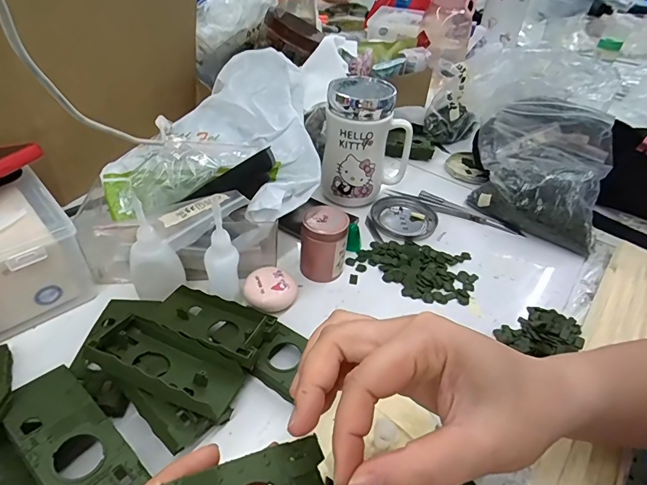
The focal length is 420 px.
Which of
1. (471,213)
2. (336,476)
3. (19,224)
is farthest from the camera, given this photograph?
(471,213)

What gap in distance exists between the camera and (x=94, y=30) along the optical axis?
1.499ft

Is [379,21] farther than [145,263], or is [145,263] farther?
[379,21]

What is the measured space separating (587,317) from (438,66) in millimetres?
495

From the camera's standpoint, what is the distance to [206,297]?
0.364 metres

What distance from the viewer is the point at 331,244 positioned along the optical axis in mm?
393

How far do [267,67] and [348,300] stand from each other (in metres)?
0.278

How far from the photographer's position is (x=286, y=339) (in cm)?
34.2

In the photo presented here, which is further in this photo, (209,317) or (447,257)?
(447,257)

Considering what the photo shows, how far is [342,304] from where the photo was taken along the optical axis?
405 mm

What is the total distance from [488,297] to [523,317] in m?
0.037

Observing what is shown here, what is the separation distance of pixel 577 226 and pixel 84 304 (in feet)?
1.707

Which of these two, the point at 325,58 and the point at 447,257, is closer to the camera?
the point at 447,257

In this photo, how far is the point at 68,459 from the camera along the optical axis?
28.5 centimetres

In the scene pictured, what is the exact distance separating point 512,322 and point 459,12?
0.696 metres

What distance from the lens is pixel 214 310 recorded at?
36.3 cm

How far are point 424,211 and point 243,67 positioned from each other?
275 mm

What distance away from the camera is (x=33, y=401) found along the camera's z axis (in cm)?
27.0

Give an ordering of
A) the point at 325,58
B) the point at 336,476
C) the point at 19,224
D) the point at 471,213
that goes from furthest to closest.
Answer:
the point at 325,58 > the point at 471,213 > the point at 19,224 > the point at 336,476

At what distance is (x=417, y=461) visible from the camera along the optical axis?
17.0 centimetres

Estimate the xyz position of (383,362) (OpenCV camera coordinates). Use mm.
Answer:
(26, 53, 185)

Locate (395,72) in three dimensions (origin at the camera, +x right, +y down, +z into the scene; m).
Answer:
(0.116, -0.273, 0.674)

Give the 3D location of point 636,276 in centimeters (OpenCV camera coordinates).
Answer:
(34.1, 3.7, 45.7)
